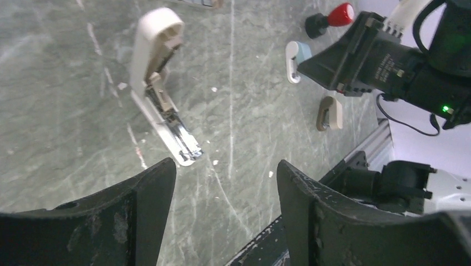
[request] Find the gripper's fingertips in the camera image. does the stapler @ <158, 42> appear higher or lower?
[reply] higher
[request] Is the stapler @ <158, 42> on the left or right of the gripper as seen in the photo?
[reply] left
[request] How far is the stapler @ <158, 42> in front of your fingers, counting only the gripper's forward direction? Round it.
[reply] 7 centimeters
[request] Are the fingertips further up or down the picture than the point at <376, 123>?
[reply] down
